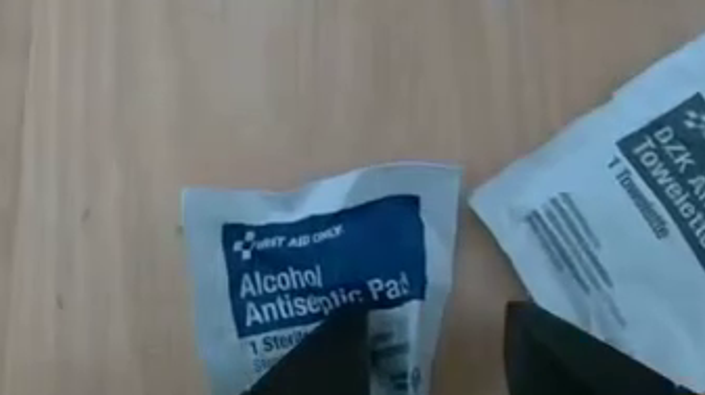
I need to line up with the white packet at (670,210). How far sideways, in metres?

0.040 m right, approximately.

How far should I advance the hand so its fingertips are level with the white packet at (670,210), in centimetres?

0.9 cm along the approach axis.

